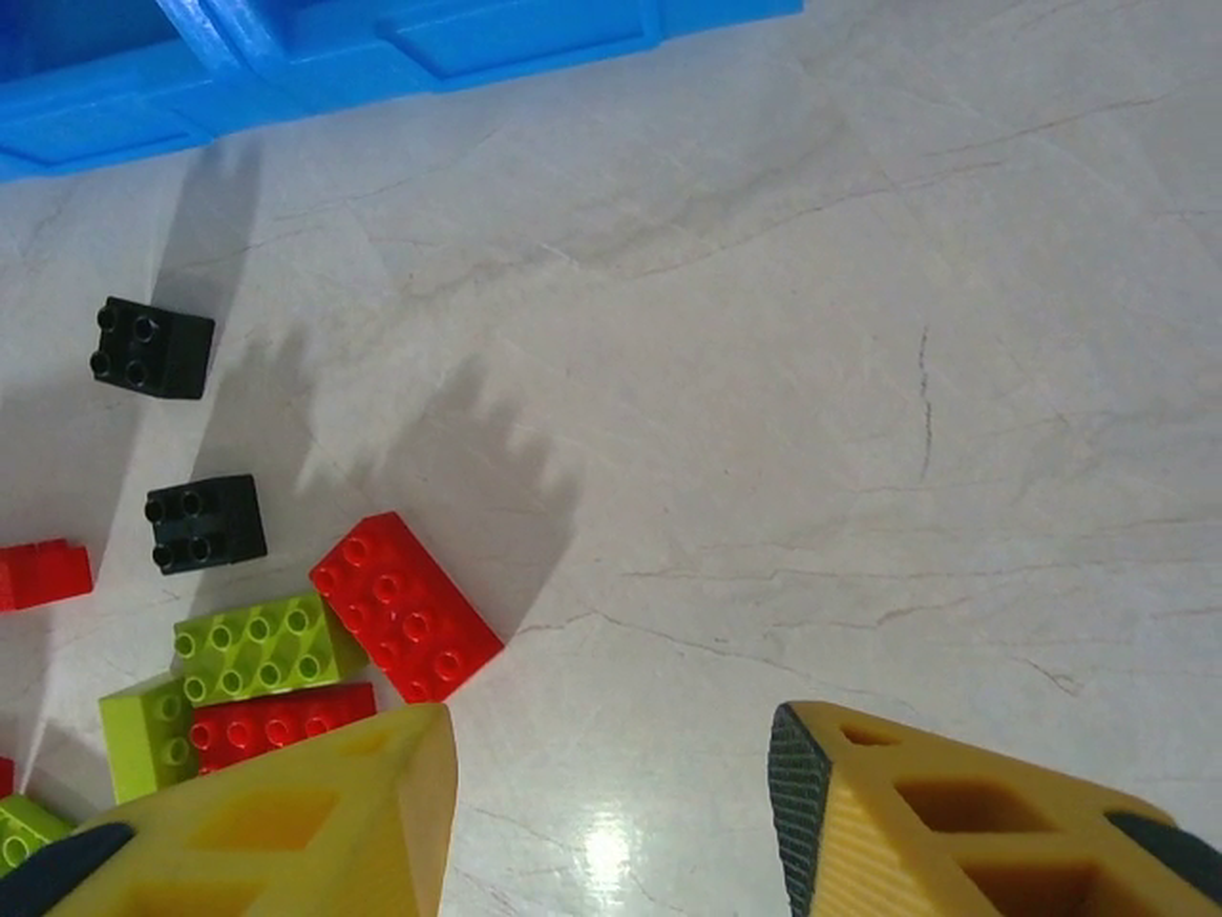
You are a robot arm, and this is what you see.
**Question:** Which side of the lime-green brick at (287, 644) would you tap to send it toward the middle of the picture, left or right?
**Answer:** left

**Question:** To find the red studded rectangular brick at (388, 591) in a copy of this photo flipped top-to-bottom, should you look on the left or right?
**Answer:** left

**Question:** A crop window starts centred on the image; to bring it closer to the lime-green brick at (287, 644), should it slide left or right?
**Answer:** left

